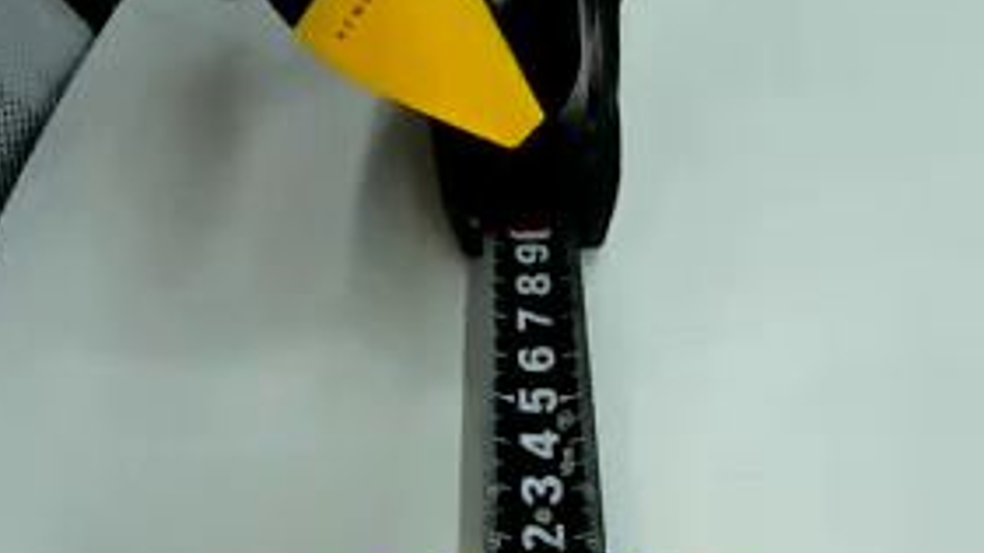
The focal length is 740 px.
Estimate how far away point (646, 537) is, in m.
0.151
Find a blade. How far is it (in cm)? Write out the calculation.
Location: (534, 439)
Edges: (492, 434), (593, 434)
Span in the image = 593 - 492 = 101 px
Real span ≈ 2.1 cm
Distance = focal length · real span / span in the image = 740 · 2.1 / 101 = 15.4 cm
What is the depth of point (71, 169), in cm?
22.7
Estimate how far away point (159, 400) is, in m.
0.172
